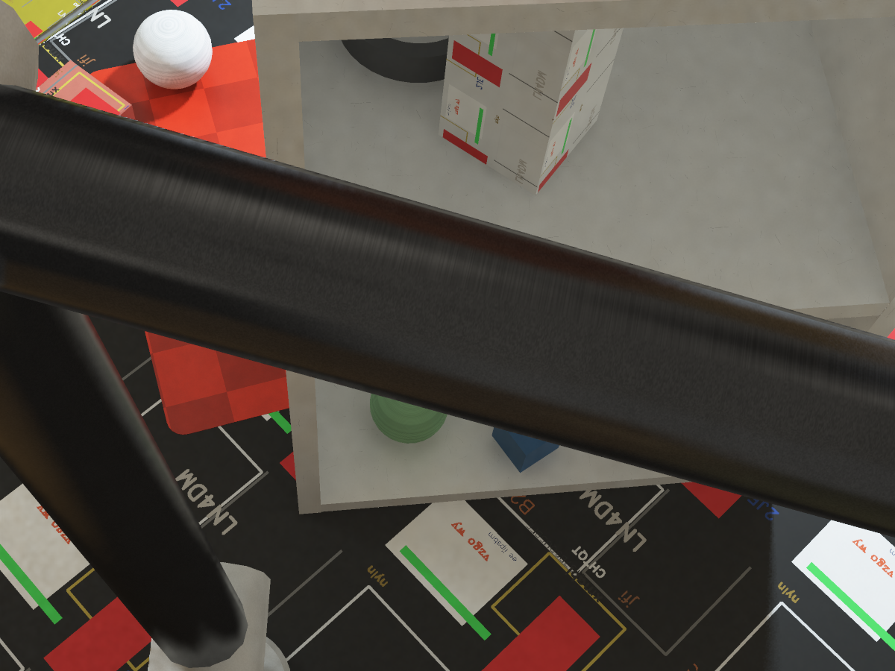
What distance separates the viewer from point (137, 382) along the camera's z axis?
99.9 cm

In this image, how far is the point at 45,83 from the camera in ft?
3.549

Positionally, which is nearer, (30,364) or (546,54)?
(30,364)

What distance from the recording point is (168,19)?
1.072 meters

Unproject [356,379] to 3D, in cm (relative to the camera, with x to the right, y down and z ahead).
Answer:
(-2.2, 1.0, 31.8)

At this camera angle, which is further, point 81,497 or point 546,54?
point 546,54

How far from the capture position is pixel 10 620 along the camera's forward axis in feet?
3.001

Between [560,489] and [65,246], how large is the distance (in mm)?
709

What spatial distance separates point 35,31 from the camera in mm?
1121

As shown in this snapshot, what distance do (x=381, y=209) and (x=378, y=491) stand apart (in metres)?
0.659

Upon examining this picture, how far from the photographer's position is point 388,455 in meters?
0.970

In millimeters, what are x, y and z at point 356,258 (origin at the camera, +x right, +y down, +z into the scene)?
(-21, -18, 305)

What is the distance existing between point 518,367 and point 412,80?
50.6 cm

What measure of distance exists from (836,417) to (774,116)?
1.696 feet

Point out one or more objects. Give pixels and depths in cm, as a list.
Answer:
- ball (172, 49): 106.6 cm

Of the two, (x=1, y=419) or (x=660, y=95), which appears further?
(x=660, y=95)

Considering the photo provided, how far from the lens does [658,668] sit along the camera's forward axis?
3.055ft

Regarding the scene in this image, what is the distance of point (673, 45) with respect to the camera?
818 mm
